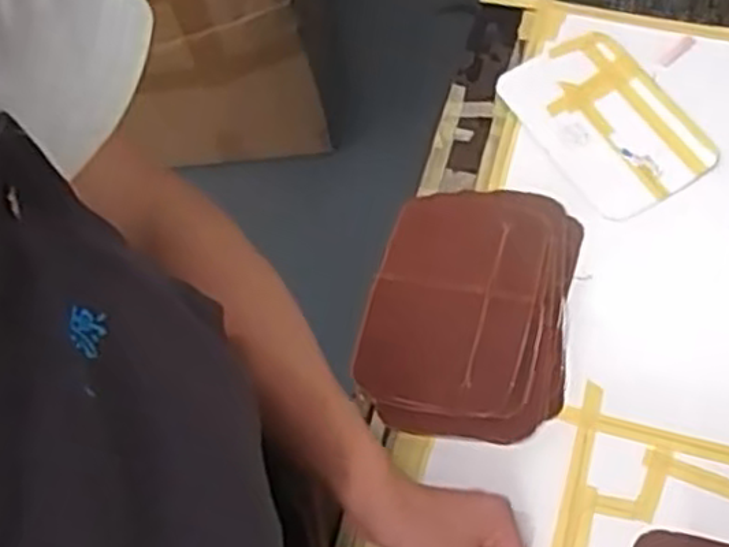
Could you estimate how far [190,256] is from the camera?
476mm

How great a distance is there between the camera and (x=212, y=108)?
1.48 metres

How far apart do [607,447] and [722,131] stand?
1.061ft

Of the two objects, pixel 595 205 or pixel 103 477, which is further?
pixel 595 205

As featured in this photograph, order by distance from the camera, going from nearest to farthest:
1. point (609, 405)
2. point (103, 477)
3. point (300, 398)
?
point (103, 477) < point (300, 398) < point (609, 405)

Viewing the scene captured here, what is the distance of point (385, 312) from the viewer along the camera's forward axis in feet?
2.32

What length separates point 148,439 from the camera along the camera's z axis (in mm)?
347

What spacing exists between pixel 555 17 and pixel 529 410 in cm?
41.7

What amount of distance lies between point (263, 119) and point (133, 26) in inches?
45.47

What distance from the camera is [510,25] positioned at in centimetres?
86.8

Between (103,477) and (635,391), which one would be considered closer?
(103,477)

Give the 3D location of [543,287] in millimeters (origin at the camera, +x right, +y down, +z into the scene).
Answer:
(146, 12, 695)

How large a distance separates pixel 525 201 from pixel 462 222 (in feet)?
0.21

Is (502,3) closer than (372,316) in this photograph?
No

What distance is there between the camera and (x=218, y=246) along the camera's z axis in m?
0.49

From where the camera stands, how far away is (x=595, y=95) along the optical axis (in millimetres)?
806

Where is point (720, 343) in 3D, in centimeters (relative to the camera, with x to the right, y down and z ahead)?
(28.8, 5.7, 67.7)

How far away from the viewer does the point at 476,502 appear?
0.58 metres

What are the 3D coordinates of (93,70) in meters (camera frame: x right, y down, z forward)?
(-0.108, -0.082, 0.376)

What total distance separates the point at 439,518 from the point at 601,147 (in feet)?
1.29

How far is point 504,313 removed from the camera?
68.9 cm

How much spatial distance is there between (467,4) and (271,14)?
601mm

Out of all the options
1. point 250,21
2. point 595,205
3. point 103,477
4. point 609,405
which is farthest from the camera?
point 250,21
